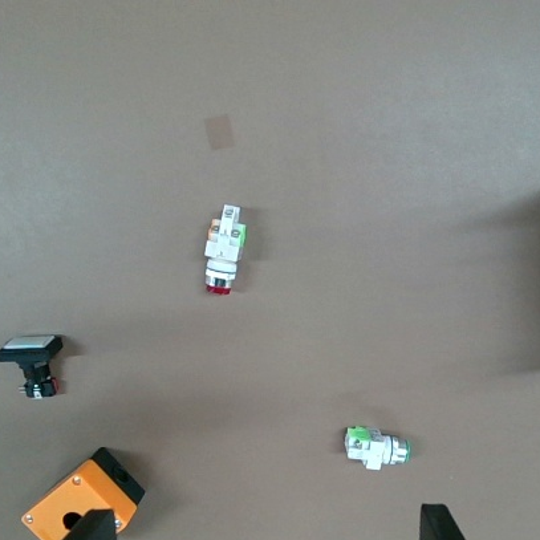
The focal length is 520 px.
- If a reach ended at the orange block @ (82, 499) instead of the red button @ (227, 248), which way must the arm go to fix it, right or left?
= right
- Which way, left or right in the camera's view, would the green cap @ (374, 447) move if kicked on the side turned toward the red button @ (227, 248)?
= right
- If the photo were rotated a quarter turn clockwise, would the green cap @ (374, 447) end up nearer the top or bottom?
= bottom
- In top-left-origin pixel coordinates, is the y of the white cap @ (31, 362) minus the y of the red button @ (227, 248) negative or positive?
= positive
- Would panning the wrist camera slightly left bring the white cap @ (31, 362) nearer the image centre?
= yes
